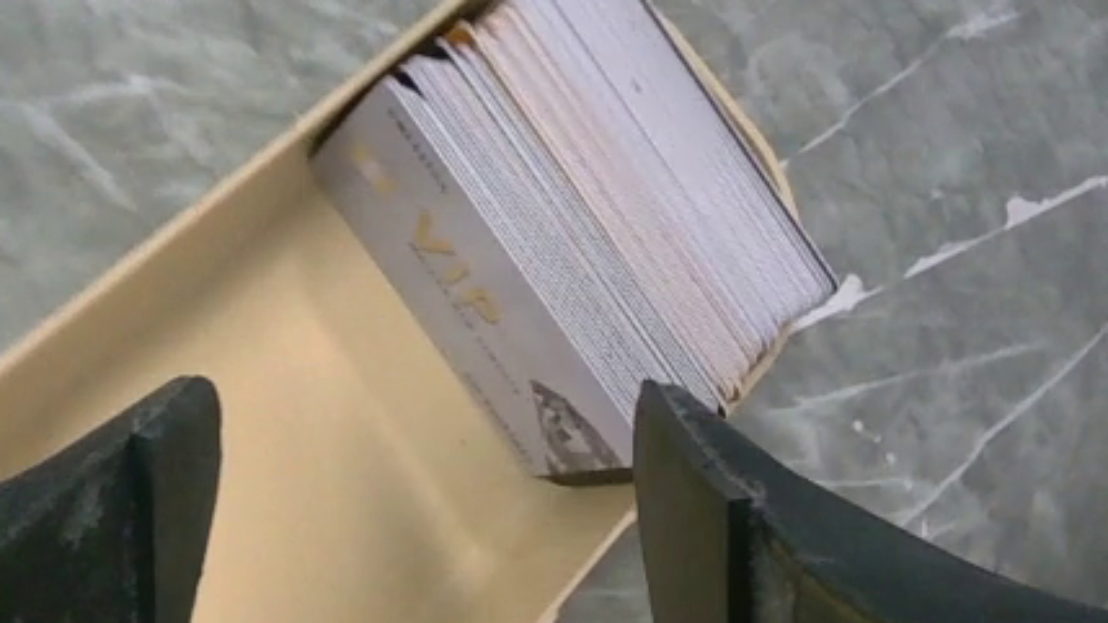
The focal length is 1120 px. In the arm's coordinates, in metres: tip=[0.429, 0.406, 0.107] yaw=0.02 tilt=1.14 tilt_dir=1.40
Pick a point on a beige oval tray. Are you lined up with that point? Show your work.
Beige oval tray: pixel (396, 559)
Spot straight below the gripper: (261, 452)
Gap right in the picture ≈ 0.030 m
Gap up in the picture ≈ -0.023 m
Picture right, in the arm's axes = (cos(yaw), sin(yaw)) = (cos(0.02), sin(0.02)) = (1.000, 0.020)
Picture up, in the arm's axes = (-sin(yaw), cos(yaw)) = (-0.020, 1.000)
Move = gap right × picture right + gap up × picture up = 0.030 × (1.000, 0.020) + (-0.023) × (-0.020, 1.000) = (0.030, -0.022) m
Goal = tip + move = (0.429, 0.406) + (0.030, -0.022) = (0.459, 0.384) m
Distance to move = √(0.030² + (-0.022)²) = 0.037 m
Lined up (within 0.02 m)? 0.037 ≥ 0.02, so no
